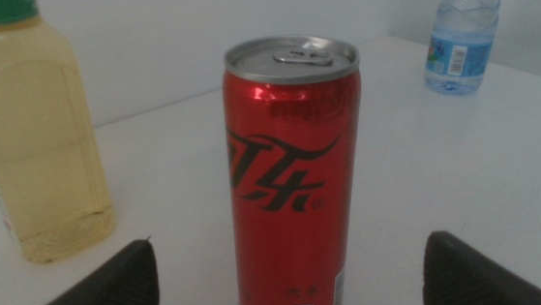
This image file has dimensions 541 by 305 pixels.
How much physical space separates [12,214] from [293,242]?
0.175 meters

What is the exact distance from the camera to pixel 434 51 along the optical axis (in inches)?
19.33

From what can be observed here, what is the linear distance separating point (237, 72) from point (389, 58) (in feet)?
1.608

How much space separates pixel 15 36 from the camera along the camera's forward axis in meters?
0.218

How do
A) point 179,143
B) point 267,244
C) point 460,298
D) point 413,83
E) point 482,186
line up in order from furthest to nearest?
point 413,83 → point 179,143 → point 482,186 → point 267,244 → point 460,298

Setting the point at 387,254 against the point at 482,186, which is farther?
the point at 482,186

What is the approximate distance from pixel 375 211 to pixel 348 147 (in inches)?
6.31

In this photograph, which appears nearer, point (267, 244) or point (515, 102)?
point (267, 244)

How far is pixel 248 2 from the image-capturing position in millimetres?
510

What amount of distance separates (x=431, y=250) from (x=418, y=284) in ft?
0.568

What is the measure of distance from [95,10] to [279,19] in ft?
0.744

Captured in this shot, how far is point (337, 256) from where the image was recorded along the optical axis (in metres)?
0.205

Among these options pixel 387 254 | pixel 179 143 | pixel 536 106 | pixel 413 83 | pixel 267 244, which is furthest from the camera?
pixel 413 83

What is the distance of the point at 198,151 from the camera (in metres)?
0.406

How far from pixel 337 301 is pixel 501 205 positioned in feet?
0.577

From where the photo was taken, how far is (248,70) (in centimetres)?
15.7

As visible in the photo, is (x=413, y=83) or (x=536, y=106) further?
(x=413, y=83)

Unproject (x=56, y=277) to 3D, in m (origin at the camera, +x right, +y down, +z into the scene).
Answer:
(-0.135, 0.079, 0.279)

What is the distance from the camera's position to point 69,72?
24.2cm

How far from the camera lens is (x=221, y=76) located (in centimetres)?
53.2

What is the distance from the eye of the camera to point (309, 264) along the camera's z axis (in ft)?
0.635

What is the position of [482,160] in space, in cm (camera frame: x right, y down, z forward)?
(18.6, 0.7, 38.2)

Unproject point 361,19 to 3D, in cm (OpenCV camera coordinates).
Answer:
(13.5, -19.7, 65.3)
